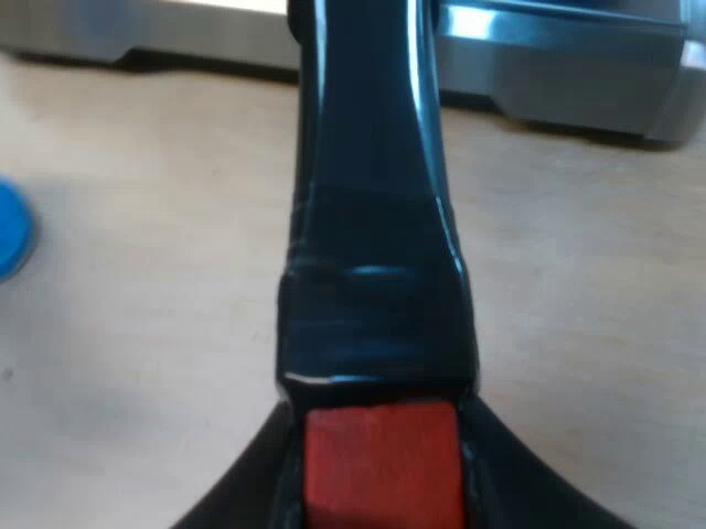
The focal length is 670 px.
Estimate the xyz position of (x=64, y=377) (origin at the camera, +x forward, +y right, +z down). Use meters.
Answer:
(0.266, -0.117, 0.039)

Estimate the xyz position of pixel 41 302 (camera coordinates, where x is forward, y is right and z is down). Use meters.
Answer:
(0.277, -0.131, 0.011)

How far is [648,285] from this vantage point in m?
0.279

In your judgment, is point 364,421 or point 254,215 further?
point 254,215

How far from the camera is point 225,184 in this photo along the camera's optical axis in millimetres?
295

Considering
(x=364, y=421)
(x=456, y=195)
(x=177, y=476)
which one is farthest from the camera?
(x=456, y=195)

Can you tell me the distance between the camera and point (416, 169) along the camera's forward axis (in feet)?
0.313

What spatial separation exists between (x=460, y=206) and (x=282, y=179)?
0.258ft

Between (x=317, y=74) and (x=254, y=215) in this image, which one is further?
(x=254, y=215)

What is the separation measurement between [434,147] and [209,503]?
0.186 ft

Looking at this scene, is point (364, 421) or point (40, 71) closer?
point (364, 421)

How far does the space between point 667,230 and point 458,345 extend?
0.772 feet

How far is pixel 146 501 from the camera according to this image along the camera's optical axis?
0.817 ft

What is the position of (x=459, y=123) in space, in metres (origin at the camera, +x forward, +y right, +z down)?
(0.306, 0.044, -0.069)

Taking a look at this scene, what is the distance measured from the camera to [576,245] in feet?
0.936

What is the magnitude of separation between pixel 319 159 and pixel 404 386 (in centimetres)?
3.4

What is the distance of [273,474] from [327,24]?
67mm

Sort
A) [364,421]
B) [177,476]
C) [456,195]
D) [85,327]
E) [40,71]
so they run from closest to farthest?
[364,421]
[177,476]
[85,327]
[456,195]
[40,71]

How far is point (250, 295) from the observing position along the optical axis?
10.91 inches

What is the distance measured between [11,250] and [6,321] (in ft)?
0.095

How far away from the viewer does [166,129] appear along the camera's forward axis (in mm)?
305

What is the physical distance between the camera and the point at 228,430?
0.847 feet

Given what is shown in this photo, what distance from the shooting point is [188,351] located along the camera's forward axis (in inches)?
10.60
